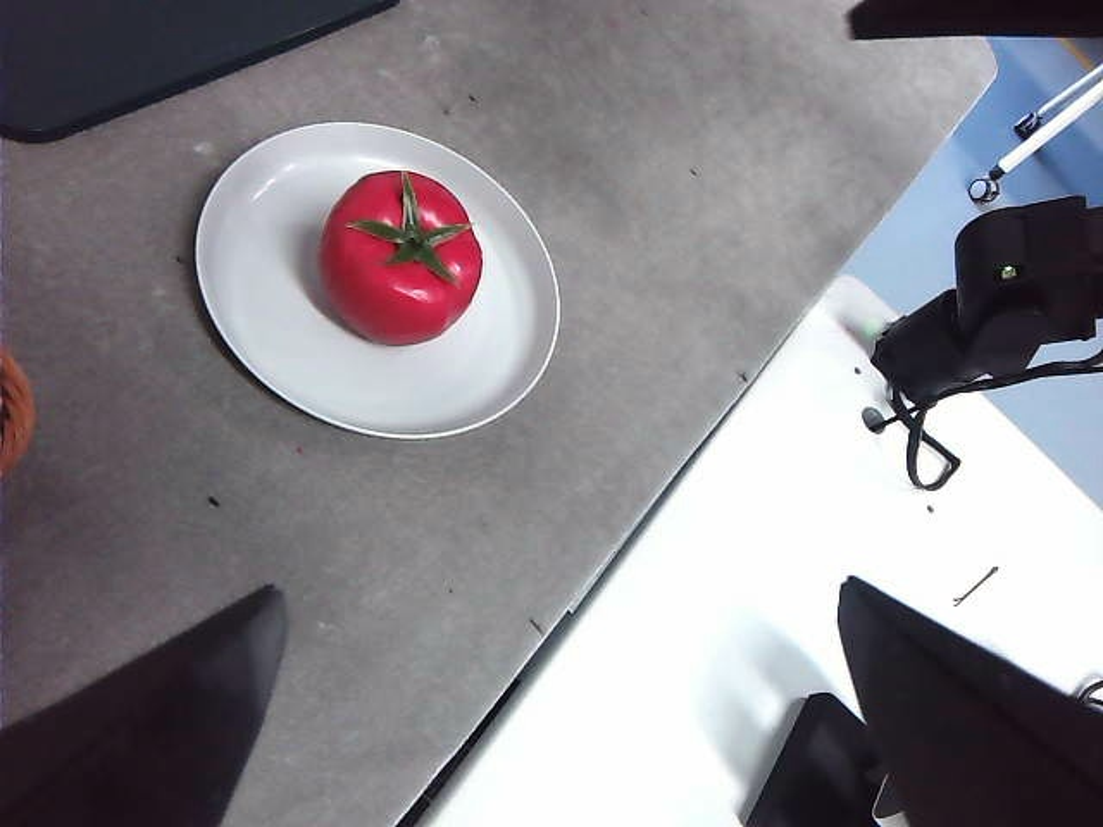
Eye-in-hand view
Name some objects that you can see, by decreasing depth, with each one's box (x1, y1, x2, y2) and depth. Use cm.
- white plate: [196, 122, 560, 439], 39.7 cm
- black tray: [0, 0, 398, 141], 38.5 cm
- red tomato: [321, 171, 483, 345], 35.5 cm
- orange woven object: [0, 350, 36, 476], 26.9 cm

